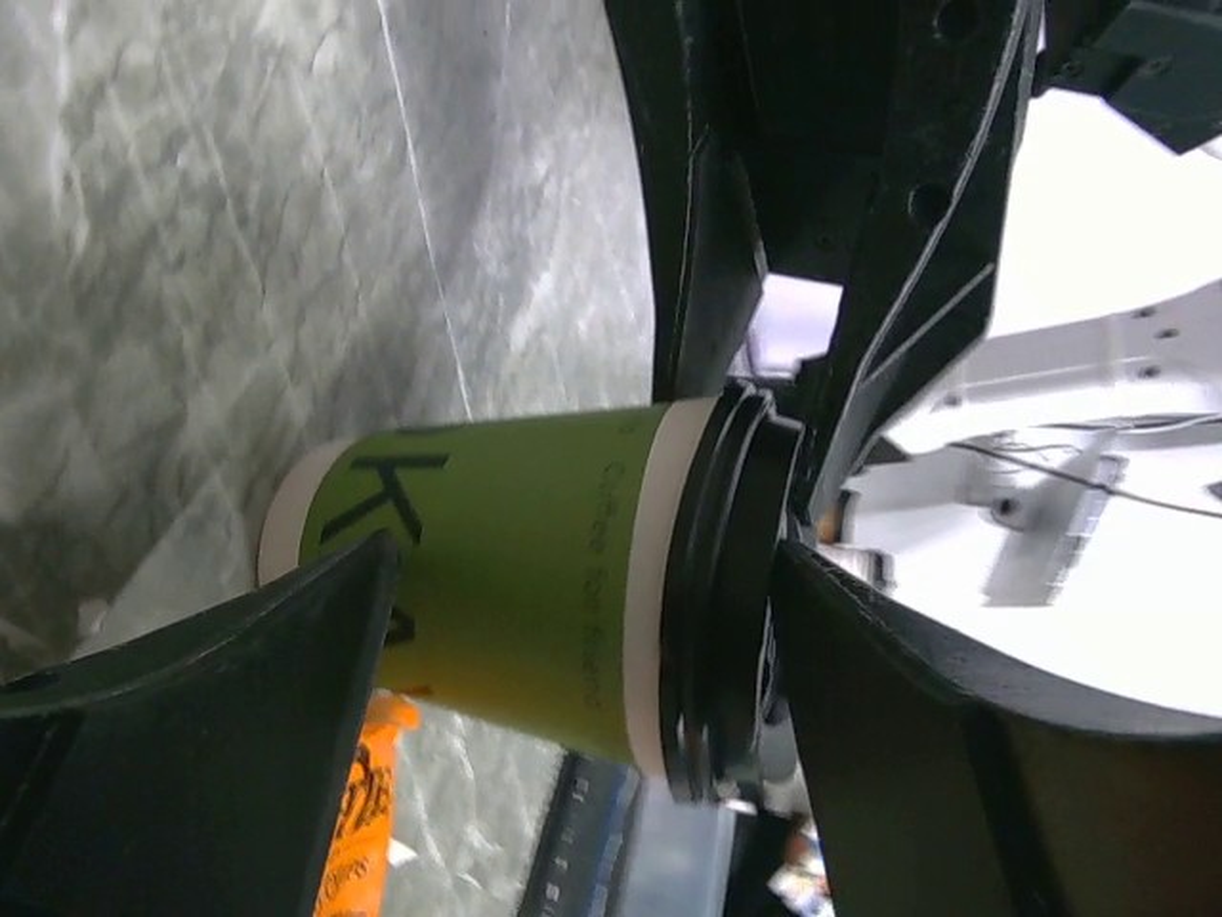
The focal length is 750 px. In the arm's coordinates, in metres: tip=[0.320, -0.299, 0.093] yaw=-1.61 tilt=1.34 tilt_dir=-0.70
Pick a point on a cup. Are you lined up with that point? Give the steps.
Cup: at (583, 602)
Going straight down, the gripper lands at: (578, 552)
Error right in the image: about -0.011 m
Error up in the image: about -0.007 m
Image right, in the arm's axes = (cos(yaw), sin(yaw)) = (cos(-1.61), sin(-1.61)) = (-0.039, -0.999)
Image up, in the arm's axes = (-sin(yaw), cos(yaw)) = (0.999, -0.039)
Move = error right * image right + error up * image up = -0.011 * (-0.039, -0.999) + (-0.007) * (0.999, -0.039) = (-0.007, 0.011) m
Goal = tip + move = (0.320, -0.299) + (-0.007, 0.011) = (0.313, -0.288) m
Distance to move = sqrt((-0.007)^2 + 0.011^2) = 0.013 m
Lined up (within 0.02 m)? 0.013 < 0.02, so yes
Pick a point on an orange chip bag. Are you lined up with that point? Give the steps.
Orange chip bag: at (354, 879)
Going straight down, the gripper lands at: (578, 552)
Error right in the image: about 0.021 m, after correcting for the viewing angle (in raw pixels, the point is left of the landing spot)
Error up in the image: about -0.093 m
Image right, in the arm's axes = (cos(yaw), sin(yaw)) = (cos(-1.61), sin(-1.61)) = (-0.039, -0.999)
Image up, in the arm's axes = (-sin(yaw), cos(yaw)) = (0.999, -0.039)
Move = error right * image right + error up * image up = 0.021 * (-0.039, -0.999) + (-0.093) * (0.999, -0.039) = (-0.094, -0.017) m
Goal = tip + move = (0.320, -0.299) + (-0.094, -0.017) = (0.226, -0.316) m
Distance to move = sqrt((-0.094)^2 + (-0.017)^2) = 0.096 m
Lined up (within 0.02 m)? 0.096 >= 0.02, so no
